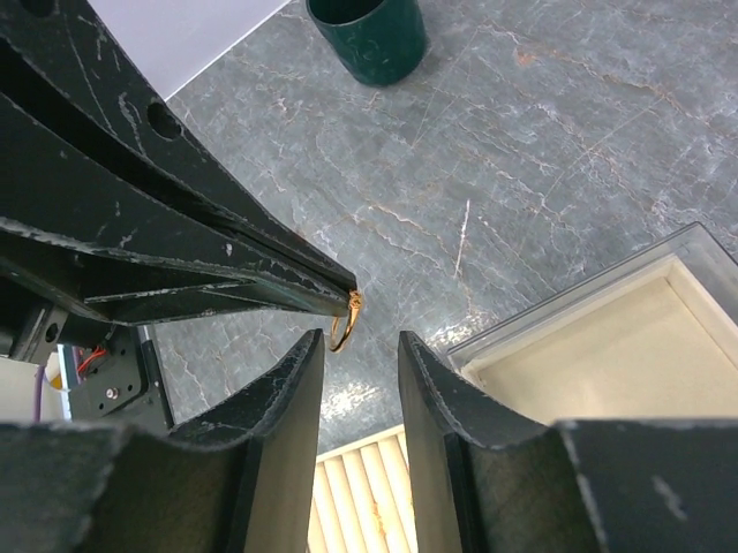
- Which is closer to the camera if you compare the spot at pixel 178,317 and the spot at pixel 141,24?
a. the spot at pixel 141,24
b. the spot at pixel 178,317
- b
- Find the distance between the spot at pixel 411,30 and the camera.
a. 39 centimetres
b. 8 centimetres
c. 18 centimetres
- a
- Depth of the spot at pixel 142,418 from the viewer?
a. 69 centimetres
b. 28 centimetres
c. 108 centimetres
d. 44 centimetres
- d
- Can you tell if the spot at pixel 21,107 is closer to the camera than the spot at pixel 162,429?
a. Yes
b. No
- a
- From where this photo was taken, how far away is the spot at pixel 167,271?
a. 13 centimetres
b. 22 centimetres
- a
